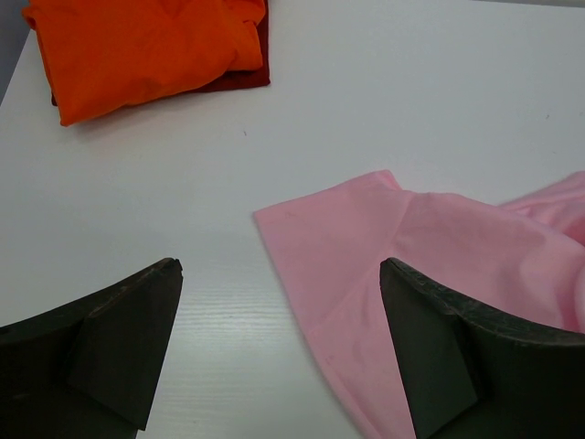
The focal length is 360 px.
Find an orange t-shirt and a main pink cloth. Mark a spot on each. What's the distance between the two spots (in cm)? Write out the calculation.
Orange t-shirt: pixel (114, 54), depth ≈ 36.1 cm
Main pink cloth: pixel (513, 255), depth ≈ 35.0 cm
Gap across the image ≈ 44.9 cm
Depth gap = 36.1 - 35.0 = 1.1 cm
Distance = sqrt(gap across the image^2 + depth gap^2) = sqrt(44.9^2 + 1.1^2) = 44.9 cm
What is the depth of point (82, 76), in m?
0.354
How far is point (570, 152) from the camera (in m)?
0.409
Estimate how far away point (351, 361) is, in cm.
31.9
